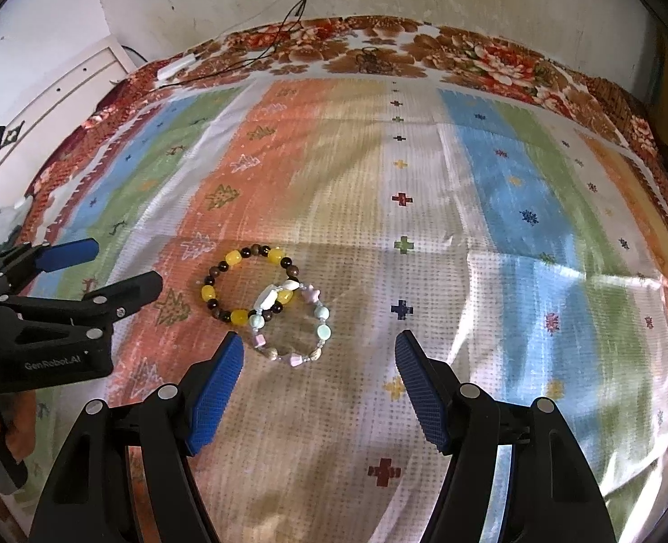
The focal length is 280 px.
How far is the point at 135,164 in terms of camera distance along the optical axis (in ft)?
1.170

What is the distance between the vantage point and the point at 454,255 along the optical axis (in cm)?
21.9

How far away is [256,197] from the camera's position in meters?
0.277

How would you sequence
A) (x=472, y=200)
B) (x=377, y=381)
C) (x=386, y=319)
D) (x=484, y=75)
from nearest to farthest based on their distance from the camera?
(x=377, y=381)
(x=386, y=319)
(x=472, y=200)
(x=484, y=75)

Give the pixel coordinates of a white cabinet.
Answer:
(68,101)

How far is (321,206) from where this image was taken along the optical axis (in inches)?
10.24

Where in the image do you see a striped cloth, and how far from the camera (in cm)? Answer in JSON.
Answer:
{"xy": [505, 200], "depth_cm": 25.3}

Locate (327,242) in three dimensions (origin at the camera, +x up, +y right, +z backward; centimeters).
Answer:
(2.5, -0.6, -23.8)

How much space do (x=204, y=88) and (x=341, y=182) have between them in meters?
0.528

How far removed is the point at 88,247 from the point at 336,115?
355 mm

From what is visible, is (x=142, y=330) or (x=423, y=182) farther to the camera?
(x=423, y=182)

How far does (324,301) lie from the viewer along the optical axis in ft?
0.688

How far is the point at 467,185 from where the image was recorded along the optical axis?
0.268 metres

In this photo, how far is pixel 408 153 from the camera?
30.0cm

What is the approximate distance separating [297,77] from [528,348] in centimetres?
59.6

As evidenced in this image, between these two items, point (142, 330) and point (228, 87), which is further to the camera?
point (228, 87)

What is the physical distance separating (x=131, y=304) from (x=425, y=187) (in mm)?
271

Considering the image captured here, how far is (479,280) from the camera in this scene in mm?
205

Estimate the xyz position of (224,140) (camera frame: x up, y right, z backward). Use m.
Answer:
(0.192, -0.160, -0.353)
